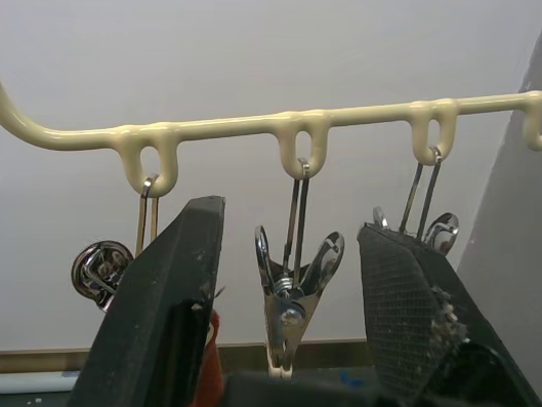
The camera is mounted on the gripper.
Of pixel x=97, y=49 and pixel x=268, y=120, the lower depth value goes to pixel x=268, y=120.
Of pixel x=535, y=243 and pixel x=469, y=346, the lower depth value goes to pixel x=469, y=346.
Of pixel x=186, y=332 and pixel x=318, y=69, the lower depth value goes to pixel x=186, y=332.
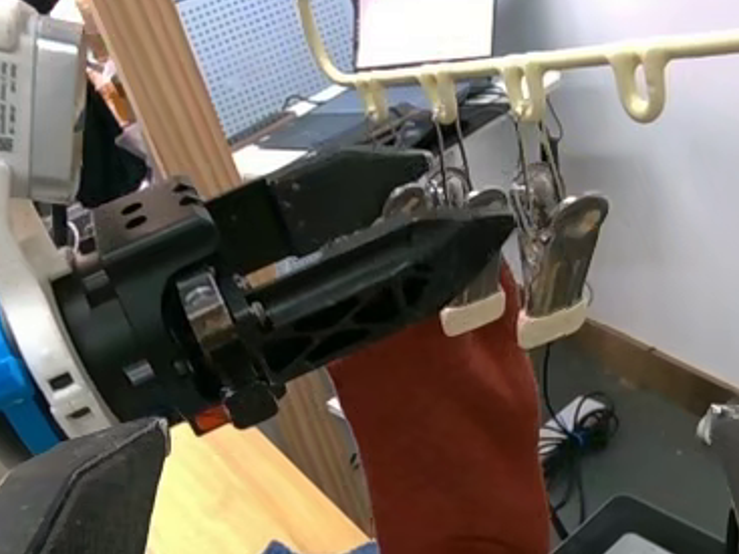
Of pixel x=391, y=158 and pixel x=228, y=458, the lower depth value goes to pixel x=391, y=158.
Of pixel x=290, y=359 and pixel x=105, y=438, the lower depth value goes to pixel x=105, y=438.
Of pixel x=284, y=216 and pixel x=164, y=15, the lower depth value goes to pixel x=284, y=216.
